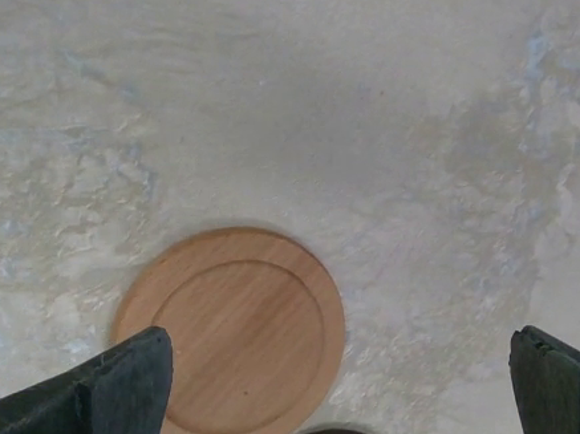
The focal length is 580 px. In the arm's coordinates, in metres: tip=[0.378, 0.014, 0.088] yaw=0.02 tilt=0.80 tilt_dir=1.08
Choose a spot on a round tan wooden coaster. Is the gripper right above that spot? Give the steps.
Round tan wooden coaster: pixel (239, 295)
Spot straight below the gripper: (253, 281)
Error right in the image ≈ -0.005 m
Error up in the image ≈ -0.005 m
Image right, in the arm's axes = (cos(yaw), sin(yaw)) = (cos(0.02), sin(0.02)) = (1.000, 0.020)
Image up, in the arm's axes = (-sin(yaw), cos(yaw)) = (-0.020, 1.000)
Move = error right × image right + error up × image up = -0.005 × (1.000, 0.020) + (-0.005) × (-0.020, 1.000) = (-0.005, -0.005) m
New position = tip + move = (0.378, 0.014) + (-0.005, -0.005) = (0.373, 0.009) m
Length of the move = √((-0.005)² + (-0.005)²) = 0.007 m
Lined up (within 0.02 m)? 0.007 < 0.02, so yes
